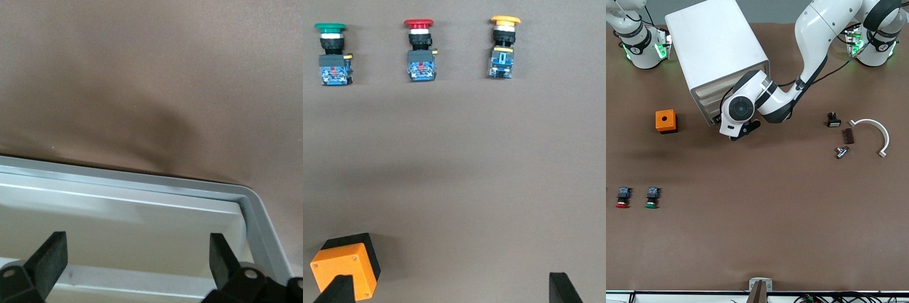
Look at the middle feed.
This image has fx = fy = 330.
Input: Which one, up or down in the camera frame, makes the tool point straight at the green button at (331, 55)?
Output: Up, as the camera sees it.
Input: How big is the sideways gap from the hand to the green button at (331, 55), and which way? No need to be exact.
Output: Looks like 17 cm left.
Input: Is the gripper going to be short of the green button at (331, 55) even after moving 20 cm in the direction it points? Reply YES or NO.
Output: YES
